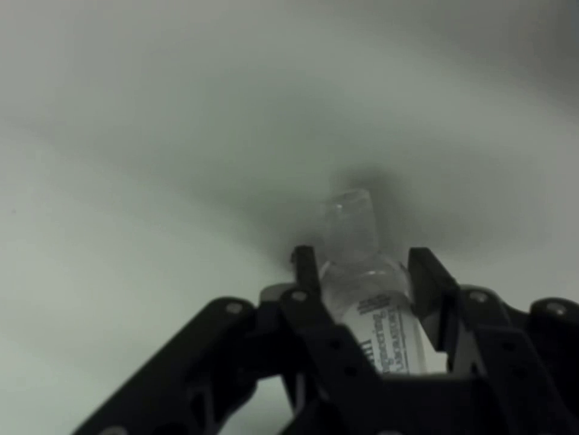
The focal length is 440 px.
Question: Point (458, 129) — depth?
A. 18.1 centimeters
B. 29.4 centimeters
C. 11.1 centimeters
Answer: A.

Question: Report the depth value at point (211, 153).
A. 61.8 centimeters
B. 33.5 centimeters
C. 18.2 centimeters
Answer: C.

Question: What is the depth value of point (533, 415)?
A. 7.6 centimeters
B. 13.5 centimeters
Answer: A.

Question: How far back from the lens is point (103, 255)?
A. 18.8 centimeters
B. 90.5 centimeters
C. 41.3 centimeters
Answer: A.

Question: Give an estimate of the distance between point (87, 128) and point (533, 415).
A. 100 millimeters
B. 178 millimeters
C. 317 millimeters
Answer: B.

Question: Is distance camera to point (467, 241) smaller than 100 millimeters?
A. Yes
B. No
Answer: B.

